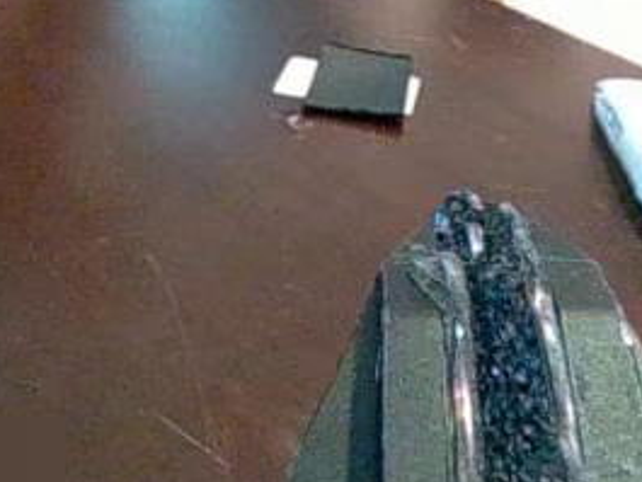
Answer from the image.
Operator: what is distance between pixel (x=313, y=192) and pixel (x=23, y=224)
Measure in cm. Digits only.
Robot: 12.5
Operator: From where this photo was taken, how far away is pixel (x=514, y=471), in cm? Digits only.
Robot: 7.4
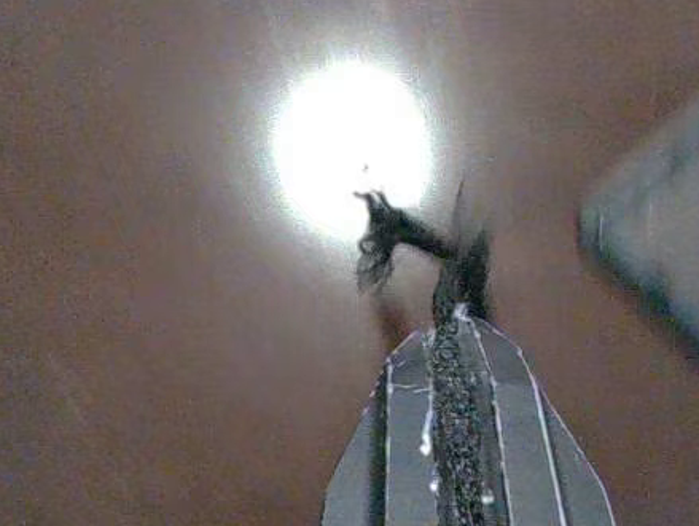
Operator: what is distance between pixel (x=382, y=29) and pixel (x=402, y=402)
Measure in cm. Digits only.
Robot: 11.3
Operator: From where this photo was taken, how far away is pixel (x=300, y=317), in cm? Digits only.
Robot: 13.4
